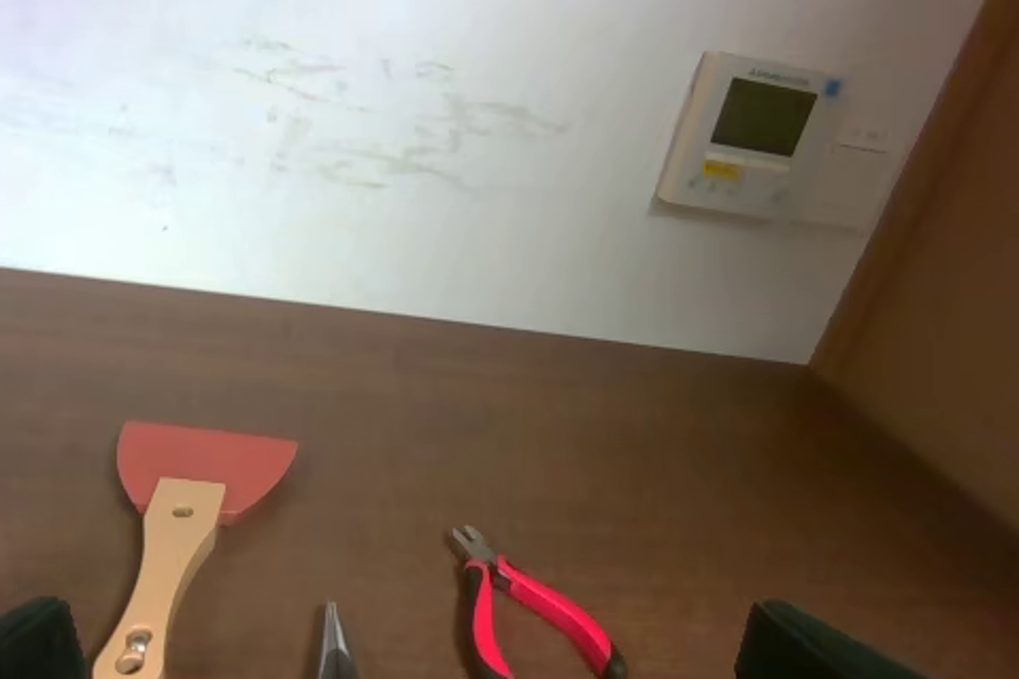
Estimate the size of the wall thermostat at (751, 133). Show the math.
Real size: about 12.5 cm
Edges: (734, 212), (767, 62)
Apparent size = sqrt((767 - 734)^2 + (212 - 62)^2) = 154 px
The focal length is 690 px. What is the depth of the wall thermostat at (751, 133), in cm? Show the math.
Depth = focal length * real size / apparent size = 690 * 12.5 / 154 = 56.0 cm
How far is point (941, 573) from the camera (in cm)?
44.3
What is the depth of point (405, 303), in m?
0.647
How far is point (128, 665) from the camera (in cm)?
26.4
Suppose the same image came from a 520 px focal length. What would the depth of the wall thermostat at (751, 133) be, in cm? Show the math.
Depth = focal length * real size / apparent size = 520 * 12.5 / 154 = 42.2 cm
